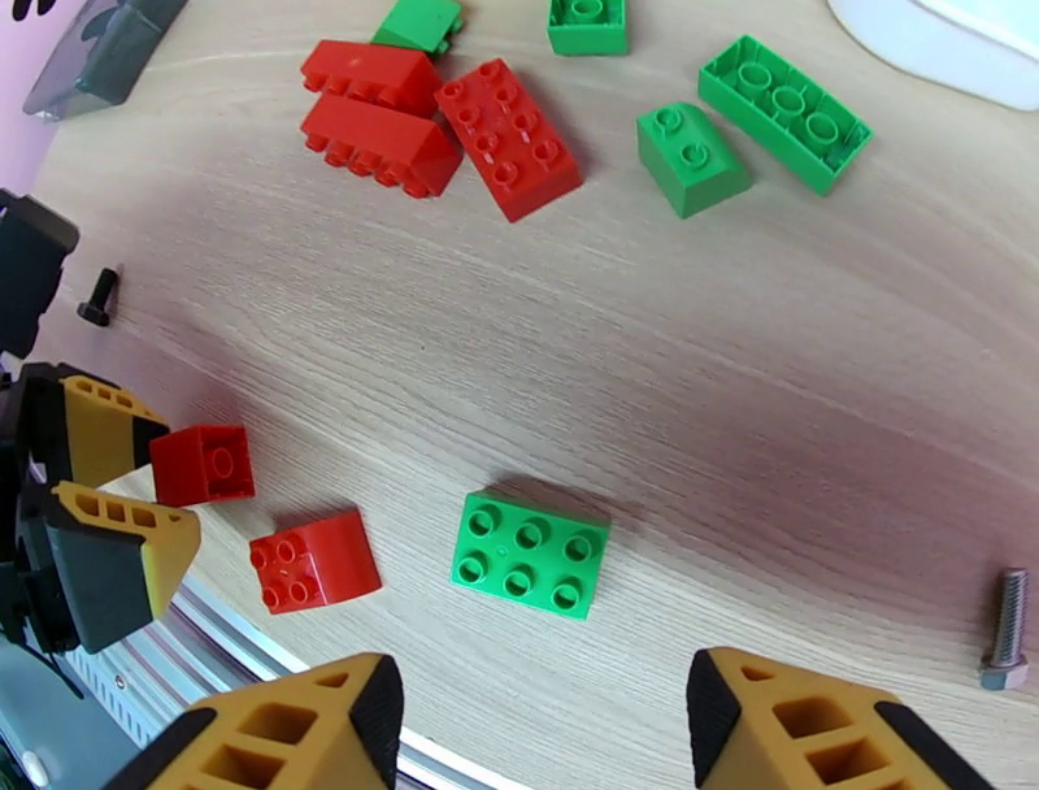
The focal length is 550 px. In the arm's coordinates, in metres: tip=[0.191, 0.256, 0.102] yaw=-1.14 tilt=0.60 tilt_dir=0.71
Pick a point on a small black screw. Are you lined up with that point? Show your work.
Small black screw: at (91, 311)
Spot straight below the gripper: (590, 588)
Gap right in the picture ≈ -0.283 m
Gap up in the picture ≈ 0.124 m
Picture right, in the arm's axes = (cos(yaw), sin(yaw)) = (cos(-1.14), sin(-1.14)) = (0.418, -0.909)
Picture up, in the arm's axes = (-sin(yaw), cos(yaw)) = (0.909, 0.418)
Move = gap right · picture right + gap up · picture up = -0.283 · (0.418, -0.909) + 0.124 · (0.909, 0.418) = (-0.006, 0.309) m
Goal = tip + move = (0.191, 0.256) + (-0.006, 0.309) = (0.185, 0.565) m
Length of the move = √((-0.006)² + 0.309²) = 0.309 m
Lined up (within 0.02 m)? 0.309 ≥ 0.02, so no
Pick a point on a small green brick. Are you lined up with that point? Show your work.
Small green brick: at (535, 558)
Spot straight below the gripper: (590, 588)
Gap right in the picture ≈ -0.016 m
Gap up in the picture ≈ 0.010 m
Picture right, in the arm's axes = (cos(yaw), sin(yaw)) = (cos(-1.14), sin(-1.14)) = (0.418, -0.909)
Picture up, in the arm's axes = (-sin(yaw), cos(yaw)) = (0.909, 0.418)
Move = gap right · picture right + gap up · picture up = -0.016 · (0.418, -0.909) + 0.010 · (0.909, 0.418) = (0.002, 0.019) m
Goal = tip + move = (0.191, 0.256) + (0.002, 0.019) = (0.193, 0.275) m
Length of the move = √(0.002² + 0.019²) = 0.019 m
Lined up (within 0.02 m)? 0.019 < 0.02, so yes
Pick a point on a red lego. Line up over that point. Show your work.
Red lego: at (511, 140)
Spot straight below the gripper: (590, 588)
Gap right in the picture ≈ -0.023 m
Gap up in the picture ≈ 0.154 m
Picture right, in the arm's axes = (cos(yaw), sin(yaw)) = (cos(-1.14), sin(-1.14)) = (0.418, -0.909)
Picture up, in the arm's axes = (-sin(yaw), cos(yaw)) = (0.909, 0.418)
Move = gap right · picture right + gap up · picture up = -0.023 · (0.418, -0.909) + 0.154 · (0.909, 0.418) = (0.130, 0.085) m
Goal = tip + move = (0.191, 0.256) + (0.130, 0.085) = (0.321, 0.341) m
Length of the move = √(0.130² + 0.085²) = 0.155 m
Lined up before the move (within 0.02 m)? 0.155 ≥ 0.02, so no
